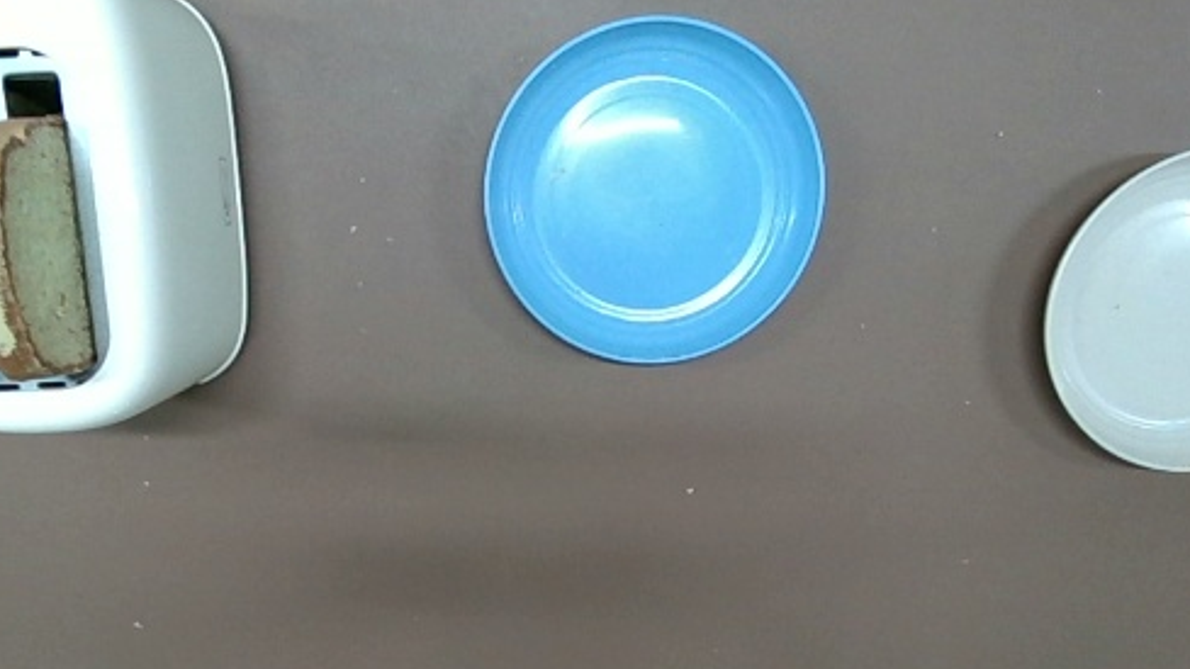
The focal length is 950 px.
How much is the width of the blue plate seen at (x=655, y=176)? about 19.6 cm
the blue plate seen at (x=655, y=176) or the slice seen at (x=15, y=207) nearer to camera the slice
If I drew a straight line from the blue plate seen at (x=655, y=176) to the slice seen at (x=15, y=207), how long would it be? about 34.9 cm
